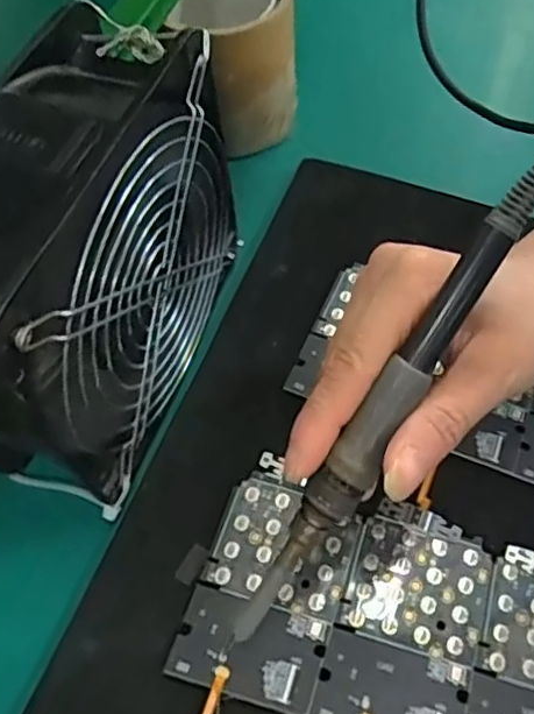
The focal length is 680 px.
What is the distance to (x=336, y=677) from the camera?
0.893 feet

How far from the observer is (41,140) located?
0.223 m

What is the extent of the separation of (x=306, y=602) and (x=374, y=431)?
3.56 inches

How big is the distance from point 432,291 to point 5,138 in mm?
147

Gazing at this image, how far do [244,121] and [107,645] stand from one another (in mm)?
264

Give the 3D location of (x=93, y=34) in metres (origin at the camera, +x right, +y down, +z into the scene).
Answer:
(-0.067, -0.126, 0.266)

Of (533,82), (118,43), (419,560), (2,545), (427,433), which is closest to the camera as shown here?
(427,433)

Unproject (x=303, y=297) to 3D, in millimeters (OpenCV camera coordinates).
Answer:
(20, -31, 350)

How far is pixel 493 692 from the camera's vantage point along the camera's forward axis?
0.263 metres

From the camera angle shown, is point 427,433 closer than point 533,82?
Yes

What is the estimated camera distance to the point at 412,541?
28.9cm

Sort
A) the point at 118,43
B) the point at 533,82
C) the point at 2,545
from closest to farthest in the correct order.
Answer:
the point at 118,43, the point at 2,545, the point at 533,82

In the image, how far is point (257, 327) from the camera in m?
0.355

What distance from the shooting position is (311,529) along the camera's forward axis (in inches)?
9.67

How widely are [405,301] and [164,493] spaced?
148 millimetres

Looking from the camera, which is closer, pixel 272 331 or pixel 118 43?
pixel 118 43

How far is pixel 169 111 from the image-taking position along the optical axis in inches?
10.08

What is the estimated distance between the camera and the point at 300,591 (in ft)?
0.938

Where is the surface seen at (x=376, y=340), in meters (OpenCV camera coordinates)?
(0.038, -0.006, 0.229)

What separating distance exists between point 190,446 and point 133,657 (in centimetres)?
8.4

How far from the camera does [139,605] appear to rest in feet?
0.977

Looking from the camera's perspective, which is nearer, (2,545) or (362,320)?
(362,320)

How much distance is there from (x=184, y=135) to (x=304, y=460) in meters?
0.130
